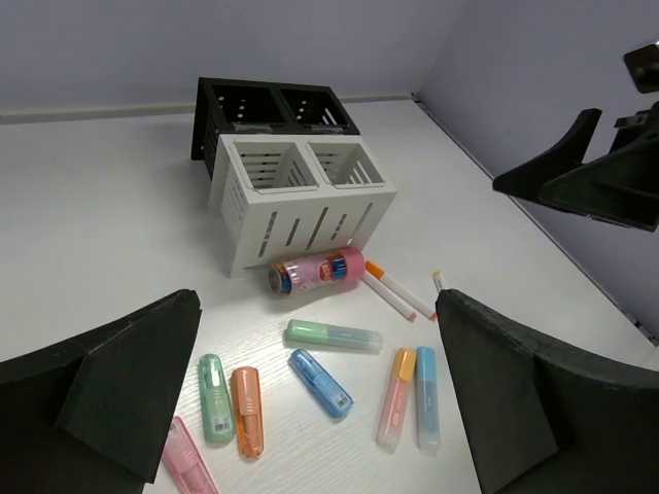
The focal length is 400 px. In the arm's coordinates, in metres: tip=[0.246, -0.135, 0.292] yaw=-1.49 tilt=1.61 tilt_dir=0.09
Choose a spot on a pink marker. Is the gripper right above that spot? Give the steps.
Pink marker: at (181, 457)
Going straight down, the gripper lands at: (222, 473)
Gap right in the image ≈ -0.037 m
Gap up in the image ≈ 0.008 m
Image right, in the arm's axes = (cos(yaw), sin(yaw)) = (cos(-1.49), sin(-1.49)) = (0.081, -0.997)
Image up, in the arm's axes = (-sin(yaw), cos(yaw)) = (0.997, 0.081)
Move = gap right * image right + gap up * image up = -0.037 * (0.081, -0.997) + 0.008 * (0.997, 0.081) = (0.005, 0.038) m
Goal = tip + move = (0.246, -0.135) + (0.005, 0.038) = (0.251, -0.097) m
Length of the move = sqrt(0.005^2 + 0.038^2) = 0.038 m
Lined up (within 0.02 m)? 0.038 >= 0.02, so no
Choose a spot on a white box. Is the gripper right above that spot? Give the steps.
White box: at (291, 195)
Going straight down, the gripper lands at: (222, 473)
Gap right in the image ≈ 0.014 m
Gap up in the image ≈ 0.232 m
Image right, in the arm's axes = (cos(yaw), sin(yaw)) = (cos(-1.49), sin(-1.49)) = (0.081, -0.997)
Image up, in the arm's axes = (-sin(yaw), cos(yaw)) = (0.997, 0.081)
Move = gap right * image right + gap up * image up = 0.014 * (0.081, -0.997) + 0.232 * (0.997, 0.081) = (0.232, 0.005) m
Goal = tip + move = (0.246, -0.135) + (0.232, 0.005) = (0.478, -0.130) m
Length of the move = sqrt(0.232^2 + 0.005^2) = 0.232 m
Lined up (within 0.02 m)? 0.232 >= 0.02, so no
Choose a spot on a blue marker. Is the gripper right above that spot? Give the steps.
Blue marker: at (331, 395)
Going straight down, the gripper lands at: (222, 473)
Gap right in the image ≈ 0.098 m
Gap up in the image ≈ 0.079 m
Image right, in the arm's axes = (cos(yaw), sin(yaw)) = (cos(-1.49), sin(-1.49)) = (0.081, -0.997)
Image up, in the arm's axes = (-sin(yaw), cos(yaw)) = (0.997, 0.081)
Move = gap right * image right + gap up * image up = 0.098 * (0.081, -0.997) + 0.079 * (0.997, 0.081) = (0.087, -0.091) m
Goal = tip + move = (0.246, -0.135) + (0.087, -0.091) = (0.333, -0.226) m
Length of the move = sqrt(0.087^2 + (-0.091)^2) = 0.126 m
Lined up (within 0.02 m)? 0.126 >= 0.02, so no
